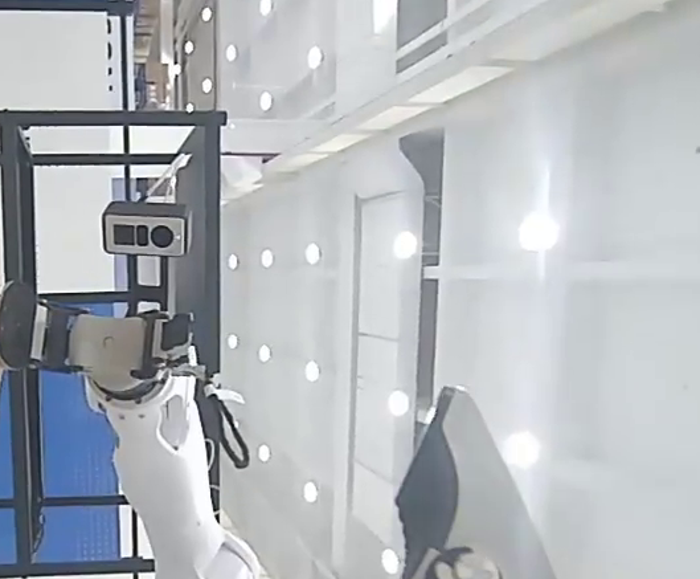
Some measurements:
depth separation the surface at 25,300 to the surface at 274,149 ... 5.21 m.
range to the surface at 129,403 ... 0.50 m.
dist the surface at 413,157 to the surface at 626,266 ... 1.74 m.
